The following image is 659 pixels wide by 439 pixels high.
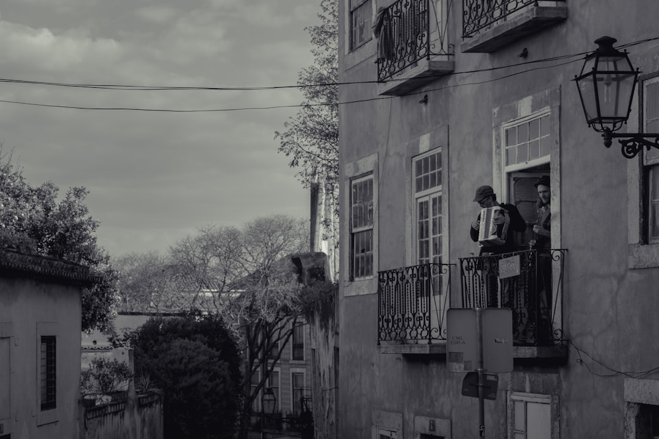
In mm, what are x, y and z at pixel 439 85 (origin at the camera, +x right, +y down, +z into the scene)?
(1514, -1841, 15547)

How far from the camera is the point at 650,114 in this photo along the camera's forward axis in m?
11.0

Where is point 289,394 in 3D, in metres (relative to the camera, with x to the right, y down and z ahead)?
(-2.19, 9.60, 62.09)

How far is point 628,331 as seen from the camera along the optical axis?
11234mm

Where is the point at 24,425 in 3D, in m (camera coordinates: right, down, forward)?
(-4.93, 3.33, 18.31)

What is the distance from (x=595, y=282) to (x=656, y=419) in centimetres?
155

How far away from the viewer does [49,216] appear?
32.8 meters

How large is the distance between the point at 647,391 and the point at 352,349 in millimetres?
7758

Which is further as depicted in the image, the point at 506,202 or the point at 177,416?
the point at 177,416

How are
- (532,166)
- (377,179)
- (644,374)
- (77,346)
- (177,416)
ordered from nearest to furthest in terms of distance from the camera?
(644,374), (532,166), (377,179), (77,346), (177,416)

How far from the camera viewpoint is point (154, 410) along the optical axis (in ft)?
90.4

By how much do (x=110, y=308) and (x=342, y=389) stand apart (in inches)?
633

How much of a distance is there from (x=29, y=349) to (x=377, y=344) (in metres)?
6.04

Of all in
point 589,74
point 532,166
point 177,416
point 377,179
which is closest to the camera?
point 589,74

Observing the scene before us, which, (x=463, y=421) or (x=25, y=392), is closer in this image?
(x=463, y=421)

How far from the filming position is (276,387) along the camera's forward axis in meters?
62.9

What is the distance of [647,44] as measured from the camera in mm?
11070

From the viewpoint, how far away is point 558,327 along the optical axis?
40.5ft

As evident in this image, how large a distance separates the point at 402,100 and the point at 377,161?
1172 mm

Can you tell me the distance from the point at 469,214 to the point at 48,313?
8453mm

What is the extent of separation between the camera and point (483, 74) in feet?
46.9

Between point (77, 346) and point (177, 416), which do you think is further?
point (177, 416)

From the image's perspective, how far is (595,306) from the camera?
11.8m
